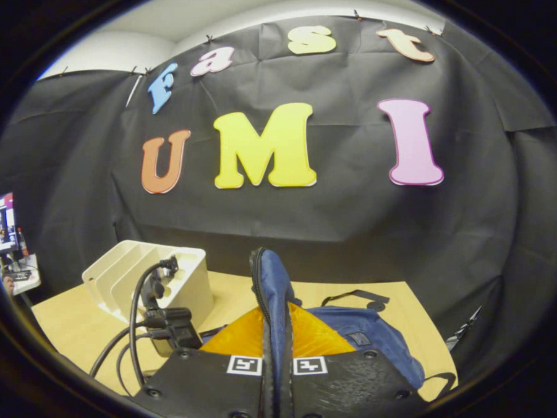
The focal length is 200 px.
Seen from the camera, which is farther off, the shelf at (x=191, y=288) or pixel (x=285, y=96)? pixel (x=285, y=96)
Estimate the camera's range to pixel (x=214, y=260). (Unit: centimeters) 72.0
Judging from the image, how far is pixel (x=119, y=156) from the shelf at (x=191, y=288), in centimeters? 111.1
